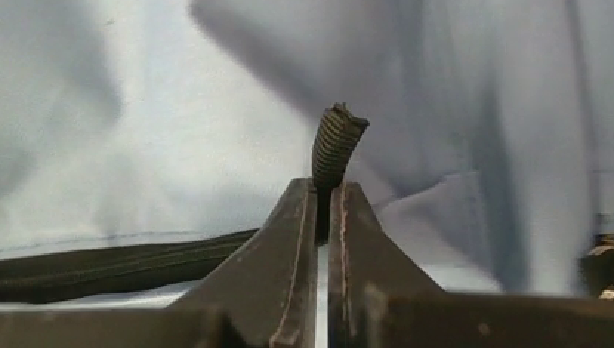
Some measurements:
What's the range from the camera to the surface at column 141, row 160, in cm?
19.4 centimeters
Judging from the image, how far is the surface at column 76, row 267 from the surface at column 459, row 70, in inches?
5.3 inches
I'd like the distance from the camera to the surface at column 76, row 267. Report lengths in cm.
20.6 centimeters
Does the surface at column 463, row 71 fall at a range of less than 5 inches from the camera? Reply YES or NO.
NO
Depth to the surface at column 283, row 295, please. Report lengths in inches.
3.3 inches
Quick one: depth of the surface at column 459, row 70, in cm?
17.9 centimeters
